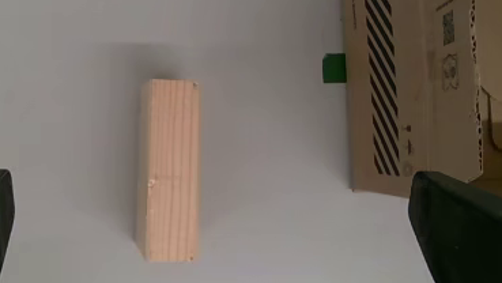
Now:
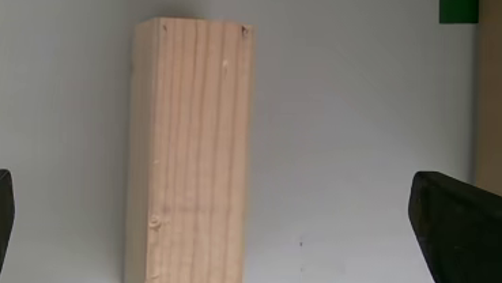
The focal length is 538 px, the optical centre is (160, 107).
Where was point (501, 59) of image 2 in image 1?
[357, 102]
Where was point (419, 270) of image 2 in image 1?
[321, 236]
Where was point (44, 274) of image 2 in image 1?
[88, 231]
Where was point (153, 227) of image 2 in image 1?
[150, 186]
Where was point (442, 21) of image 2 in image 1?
[325, 81]
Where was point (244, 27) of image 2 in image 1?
[195, 83]
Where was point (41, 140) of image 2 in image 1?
[87, 151]
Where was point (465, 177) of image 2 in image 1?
[347, 177]
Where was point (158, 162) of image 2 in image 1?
[152, 152]
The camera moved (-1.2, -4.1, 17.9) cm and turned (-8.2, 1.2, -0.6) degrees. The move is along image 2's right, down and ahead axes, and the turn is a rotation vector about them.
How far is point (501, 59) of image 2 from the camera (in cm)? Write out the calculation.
Match in image 1: (357, 102)
Lens distortion: small
Without the rotation = (357, 102) rotated by (8.2, -1.2, 0.6) degrees = (347, 27)
Parallax in x = 347 - 501 = -154 px
Pixels from centre = 347 - 160 = 187 px
Depth = (focal length · move right - pixels from centre · move ahead) / parallax = (538 · (-1.2) - 187 · 17.9) / (-154) = (-645.6 - 3347.3) / (-154) = -3992.9 / (-154) = 25.9 cm
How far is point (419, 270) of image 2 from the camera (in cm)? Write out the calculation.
Match in image 1: (321, 236)
Lens distortion: small
Without the rotation = (321, 236) rotated by (8.2, -1.2, 0.6) degrees = (304, 158)
Parallax in x = 304 - 419 = -115 px
Pixels from centre = 304 - 160 = 144 px
Depth = (focal length · move right - pixels from centre · move ahead) / parallax = (538 · (-1.2) - 144 · 17.9) / (-115) = (-645.6 - 2577.6) / (-115) = -3223.2 / (-115) = 28.0 cm
